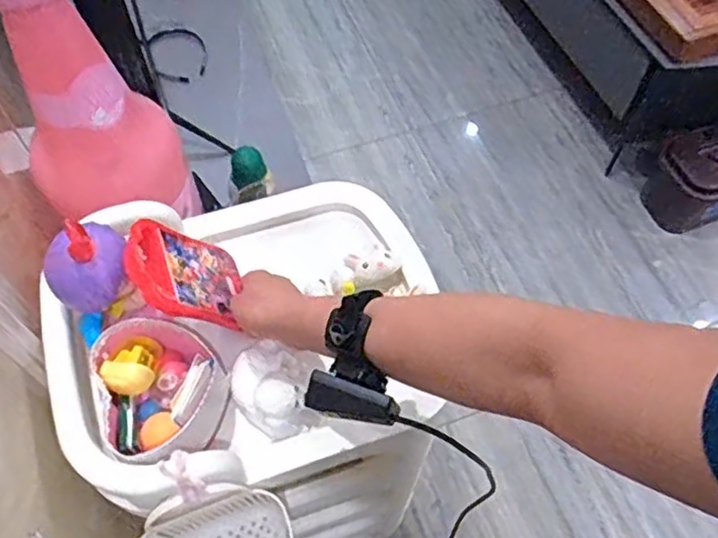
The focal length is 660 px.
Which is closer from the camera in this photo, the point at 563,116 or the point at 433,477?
the point at 433,477

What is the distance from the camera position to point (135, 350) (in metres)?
0.59

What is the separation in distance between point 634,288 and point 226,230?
4.023 ft

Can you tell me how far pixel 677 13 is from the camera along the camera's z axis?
55.46 inches

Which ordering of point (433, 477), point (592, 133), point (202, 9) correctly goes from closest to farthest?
point (433, 477) < point (202, 9) < point (592, 133)

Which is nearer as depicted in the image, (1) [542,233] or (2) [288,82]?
(1) [542,233]

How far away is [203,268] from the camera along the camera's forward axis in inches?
25.02

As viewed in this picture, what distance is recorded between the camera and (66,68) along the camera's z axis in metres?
0.65

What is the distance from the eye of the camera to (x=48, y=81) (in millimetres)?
651

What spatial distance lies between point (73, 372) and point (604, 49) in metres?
1.52

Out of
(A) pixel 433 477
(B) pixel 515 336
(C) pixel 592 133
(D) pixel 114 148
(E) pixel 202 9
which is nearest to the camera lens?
(B) pixel 515 336

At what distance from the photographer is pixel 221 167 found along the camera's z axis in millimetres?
1253

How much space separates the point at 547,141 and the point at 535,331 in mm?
1585

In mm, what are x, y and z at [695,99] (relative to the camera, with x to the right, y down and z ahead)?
(816, -413, 1602)

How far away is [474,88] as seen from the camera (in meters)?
1.97

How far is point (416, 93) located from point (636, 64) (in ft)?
2.05

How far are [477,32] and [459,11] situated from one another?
123 millimetres

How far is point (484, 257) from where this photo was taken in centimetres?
165.7

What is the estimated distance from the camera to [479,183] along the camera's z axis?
1.81 meters

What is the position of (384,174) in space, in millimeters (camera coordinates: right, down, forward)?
(69, -257, 1792)

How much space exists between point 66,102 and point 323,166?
118.1 centimetres

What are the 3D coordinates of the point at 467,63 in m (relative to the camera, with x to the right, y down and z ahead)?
(0.333, -0.631, 2.025)
